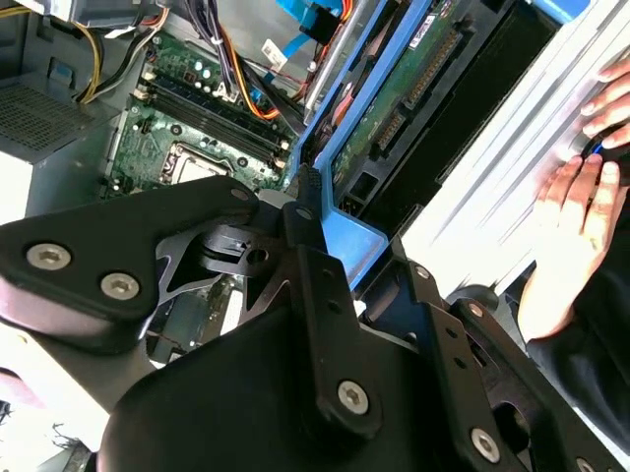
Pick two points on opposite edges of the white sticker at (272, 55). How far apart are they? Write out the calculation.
Physical size ≈ 2.5 cm
Endpoints: (263, 43), (282, 66)
Size in the image = √((282 − 263)² + (66 − 43)²) = 30 px
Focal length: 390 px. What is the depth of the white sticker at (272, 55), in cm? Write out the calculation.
Distance from the camera = focal length × physical size ÷ size in the image = 390 × 2.5 ÷ 30 = 32.5 cm
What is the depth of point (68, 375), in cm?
6.3
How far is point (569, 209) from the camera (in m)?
0.413
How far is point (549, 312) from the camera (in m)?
0.592
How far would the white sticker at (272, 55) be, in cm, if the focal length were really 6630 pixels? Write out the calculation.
Distance from the camera = focal length × physical size ÷ size in the image = 6630 × 2.5 ÷ 30 = 552.5 cm
